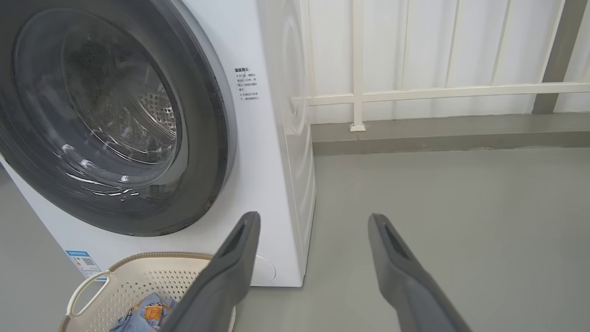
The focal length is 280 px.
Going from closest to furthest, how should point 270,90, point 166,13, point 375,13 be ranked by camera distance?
point 166,13 → point 270,90 → point 375,13

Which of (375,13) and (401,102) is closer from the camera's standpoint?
(375,13)

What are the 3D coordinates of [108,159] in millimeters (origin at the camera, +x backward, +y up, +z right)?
(-546, 12, -367)

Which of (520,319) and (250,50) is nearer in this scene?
(250,50)

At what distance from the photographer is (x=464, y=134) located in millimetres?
1064

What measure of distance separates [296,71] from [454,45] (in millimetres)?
753

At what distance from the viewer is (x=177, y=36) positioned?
349 mm

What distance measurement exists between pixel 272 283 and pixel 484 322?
1.384 feet

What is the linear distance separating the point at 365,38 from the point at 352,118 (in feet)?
1.084

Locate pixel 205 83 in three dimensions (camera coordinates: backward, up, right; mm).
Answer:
(-378, 110, -121)

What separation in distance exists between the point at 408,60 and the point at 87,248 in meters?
1.199

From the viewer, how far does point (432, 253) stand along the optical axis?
0.650 metres

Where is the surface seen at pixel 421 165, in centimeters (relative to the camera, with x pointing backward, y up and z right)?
(-102.6, 0.0, 47.7)

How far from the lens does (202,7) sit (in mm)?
361

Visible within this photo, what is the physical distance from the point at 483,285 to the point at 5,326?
1.098 m

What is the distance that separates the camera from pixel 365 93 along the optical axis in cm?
115.6

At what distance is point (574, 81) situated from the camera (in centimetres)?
103.0

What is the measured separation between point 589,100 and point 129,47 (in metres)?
1.574

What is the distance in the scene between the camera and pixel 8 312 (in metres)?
0.656

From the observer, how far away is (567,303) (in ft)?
1.589

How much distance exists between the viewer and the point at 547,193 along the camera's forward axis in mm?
779

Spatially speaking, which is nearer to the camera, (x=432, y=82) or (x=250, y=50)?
(x=250, y=50)

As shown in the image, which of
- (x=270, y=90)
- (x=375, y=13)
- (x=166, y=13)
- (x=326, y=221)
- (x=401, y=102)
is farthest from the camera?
(x=401, y=102)
